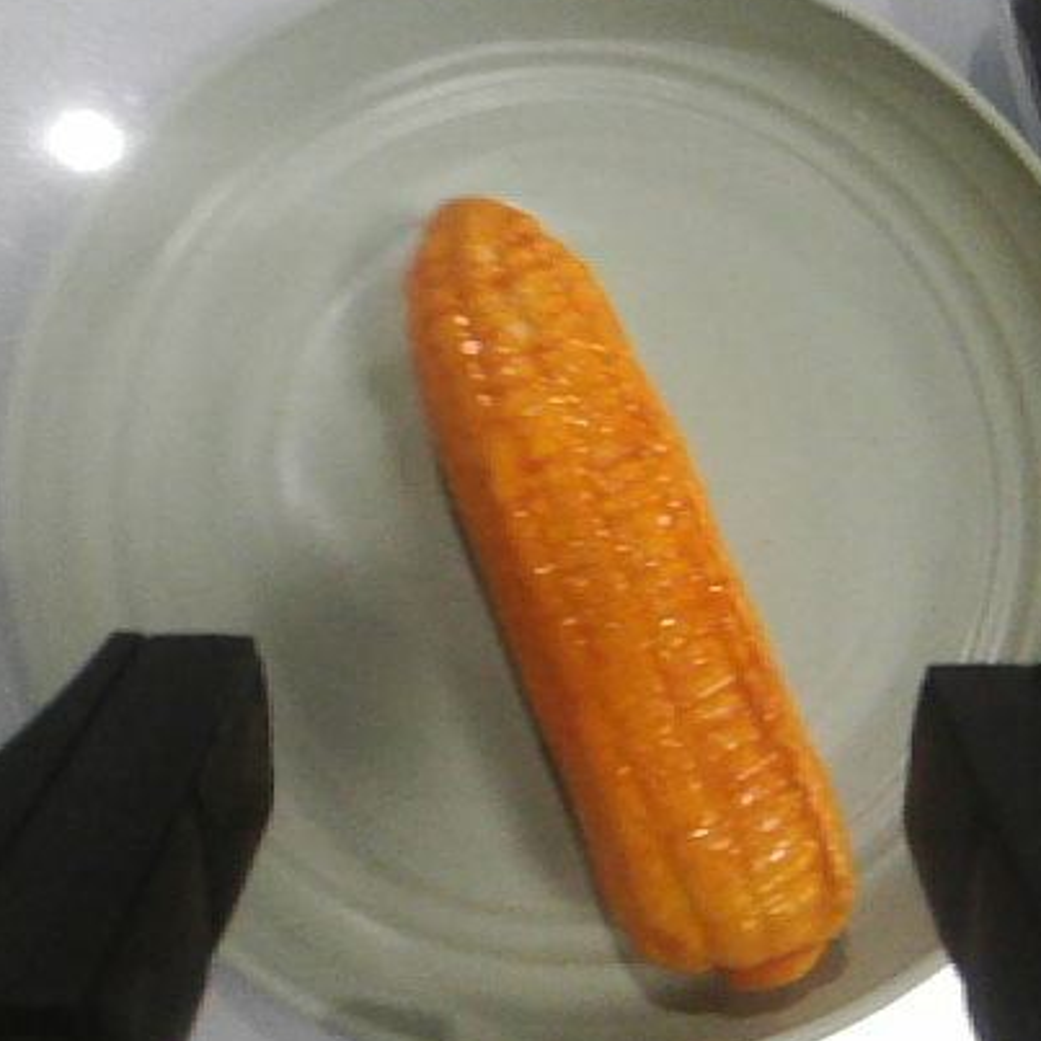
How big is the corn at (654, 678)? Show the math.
True size ≈ 13.3 cm
Opposite edges: (477, 201), (769, 985)
Size in pixels = √((769 - 477)² + (985 - 201)²) = 837 px
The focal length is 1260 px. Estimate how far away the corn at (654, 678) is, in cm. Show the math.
Depth = focal length · true size / size in pixels = 1260 · 13.3 / 837 = 20.0 cm
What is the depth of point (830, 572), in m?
0.238
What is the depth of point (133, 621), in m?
0.210
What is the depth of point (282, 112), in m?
0.231
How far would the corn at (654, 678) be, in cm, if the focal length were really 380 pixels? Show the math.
Depth = focal length · true size / size in pixels = 380 · 13.3 / 837 = 6.0 cm
